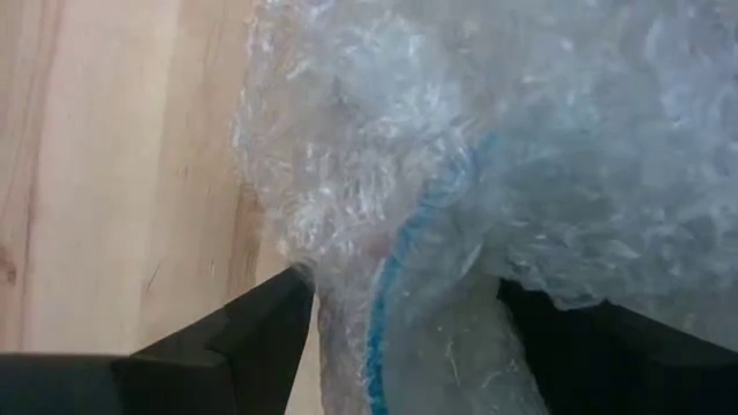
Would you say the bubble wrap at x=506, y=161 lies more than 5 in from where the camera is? no
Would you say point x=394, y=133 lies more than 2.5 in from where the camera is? yes
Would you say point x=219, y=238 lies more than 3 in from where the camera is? yes
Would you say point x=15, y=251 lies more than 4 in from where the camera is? yes
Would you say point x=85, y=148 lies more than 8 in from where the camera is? no
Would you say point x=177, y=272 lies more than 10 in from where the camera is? no
